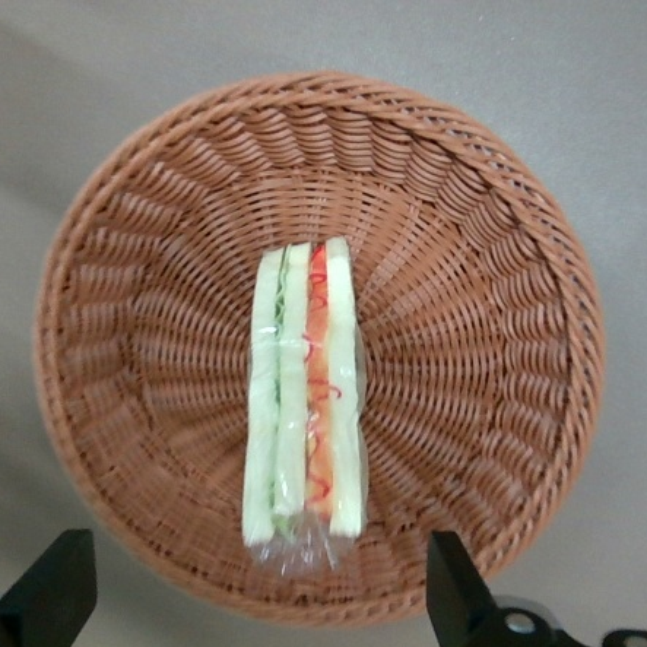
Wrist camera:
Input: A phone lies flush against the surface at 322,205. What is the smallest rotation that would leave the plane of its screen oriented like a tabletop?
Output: roughly 1 degree
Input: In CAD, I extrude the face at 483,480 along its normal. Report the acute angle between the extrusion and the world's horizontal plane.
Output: roughly 35 degrees
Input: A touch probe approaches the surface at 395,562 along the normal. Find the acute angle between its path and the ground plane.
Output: roughly 37 degrees
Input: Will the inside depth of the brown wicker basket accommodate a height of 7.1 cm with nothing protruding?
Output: nope
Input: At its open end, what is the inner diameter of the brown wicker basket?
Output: roughly 27.4 cm
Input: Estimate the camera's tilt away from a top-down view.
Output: roughly 12 degrees
